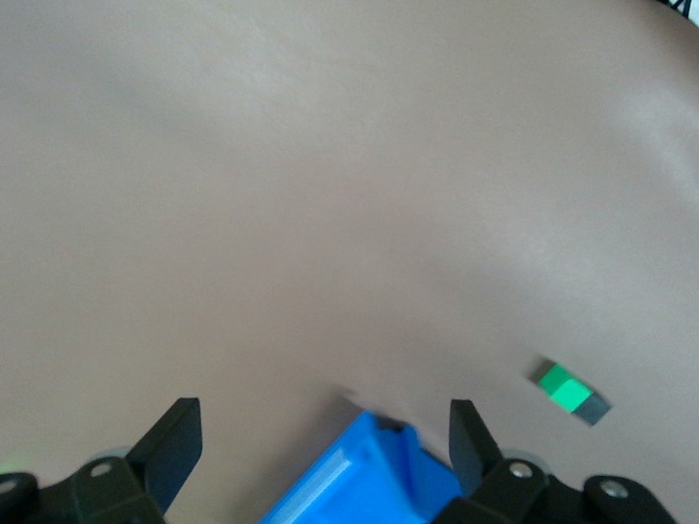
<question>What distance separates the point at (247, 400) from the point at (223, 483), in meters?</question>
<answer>0.142 meters</answer>
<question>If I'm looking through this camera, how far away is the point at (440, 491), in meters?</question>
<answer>0.455 meters</answer>
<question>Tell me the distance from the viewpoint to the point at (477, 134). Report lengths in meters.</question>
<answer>0.444 meters</answer>
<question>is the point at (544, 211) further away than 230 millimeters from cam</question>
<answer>yes</answer>
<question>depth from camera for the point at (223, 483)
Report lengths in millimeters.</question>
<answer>587 millimeters</answer>
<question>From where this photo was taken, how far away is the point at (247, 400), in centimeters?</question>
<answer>54.8 centimeters</answer>
